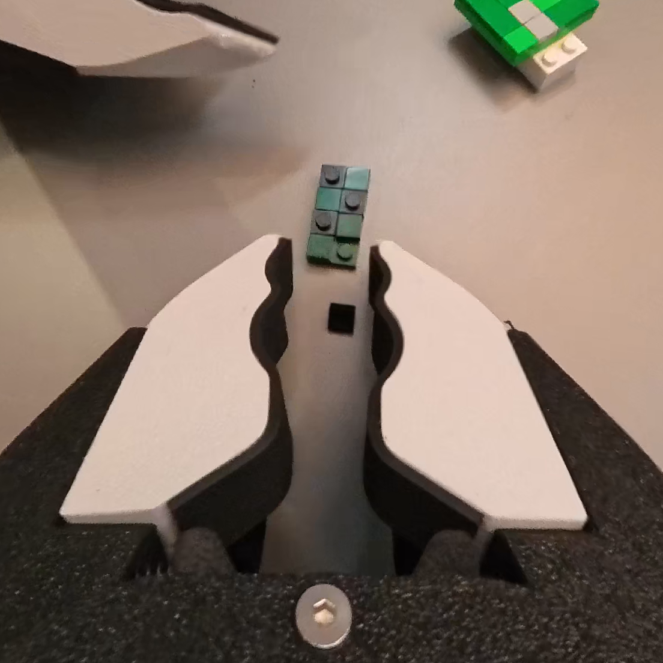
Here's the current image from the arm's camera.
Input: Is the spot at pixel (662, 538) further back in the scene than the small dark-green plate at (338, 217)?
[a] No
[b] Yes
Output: [a] No
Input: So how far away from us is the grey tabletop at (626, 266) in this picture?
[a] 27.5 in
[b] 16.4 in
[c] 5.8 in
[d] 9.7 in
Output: [c] 5.8 in
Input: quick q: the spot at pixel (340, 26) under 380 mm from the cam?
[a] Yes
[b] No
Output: [a] Yes
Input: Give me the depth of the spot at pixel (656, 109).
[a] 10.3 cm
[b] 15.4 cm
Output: [b] 15.4 cm
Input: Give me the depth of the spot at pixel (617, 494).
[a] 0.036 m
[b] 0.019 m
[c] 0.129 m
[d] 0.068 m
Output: [d] 0.068 m
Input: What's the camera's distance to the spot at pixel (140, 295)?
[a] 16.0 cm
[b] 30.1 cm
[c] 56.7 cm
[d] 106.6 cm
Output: [a] 16.0 cm
